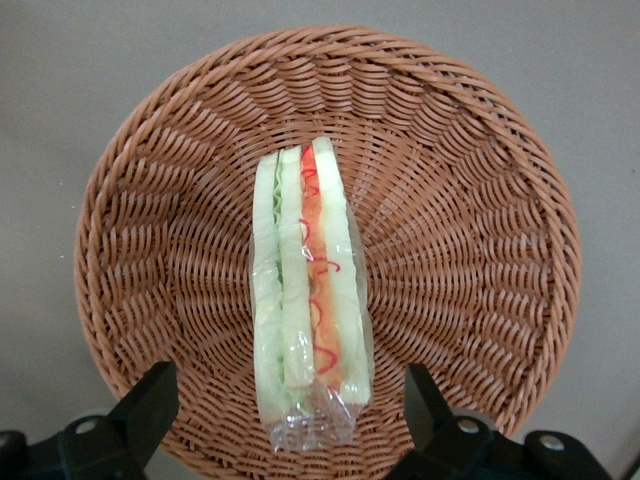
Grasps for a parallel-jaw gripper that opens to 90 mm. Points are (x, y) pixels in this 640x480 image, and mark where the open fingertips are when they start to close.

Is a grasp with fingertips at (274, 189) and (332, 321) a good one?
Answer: No

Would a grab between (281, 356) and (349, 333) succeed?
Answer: No

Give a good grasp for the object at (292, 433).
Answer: [[228, 348], [395, 292]]

